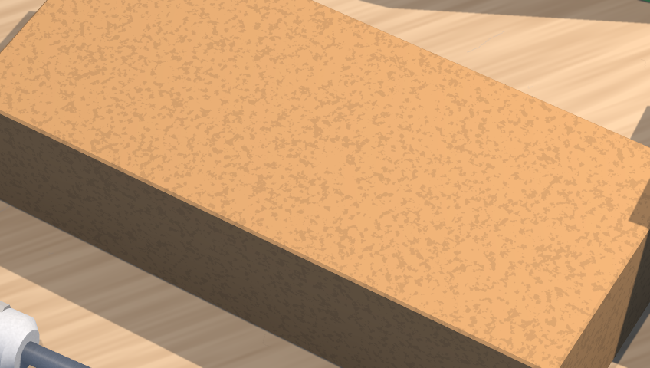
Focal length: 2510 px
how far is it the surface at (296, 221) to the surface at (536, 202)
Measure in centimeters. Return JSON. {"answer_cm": 7.1}
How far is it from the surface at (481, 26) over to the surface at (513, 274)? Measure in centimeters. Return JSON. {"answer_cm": 14.8}
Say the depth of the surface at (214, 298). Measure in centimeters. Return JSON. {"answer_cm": 78.0}
